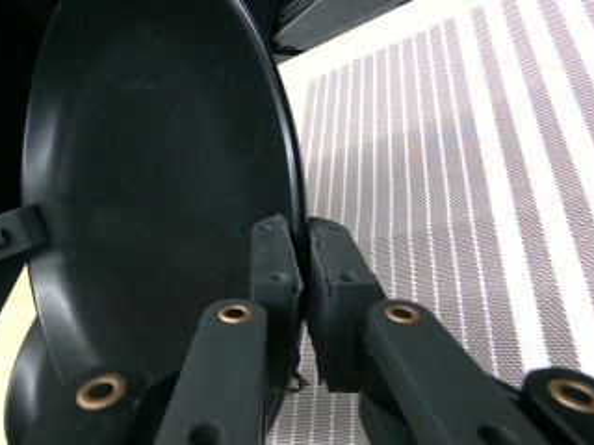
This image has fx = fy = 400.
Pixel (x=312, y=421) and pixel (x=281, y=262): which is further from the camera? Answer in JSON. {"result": "pixel (x=312, y=421)"}
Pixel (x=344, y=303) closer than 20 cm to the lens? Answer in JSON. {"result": true}
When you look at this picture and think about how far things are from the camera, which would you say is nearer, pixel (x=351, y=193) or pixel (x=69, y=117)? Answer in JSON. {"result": "pixel (x=69, y=117)"}
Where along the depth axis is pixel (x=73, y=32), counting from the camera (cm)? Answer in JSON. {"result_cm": 19.1}
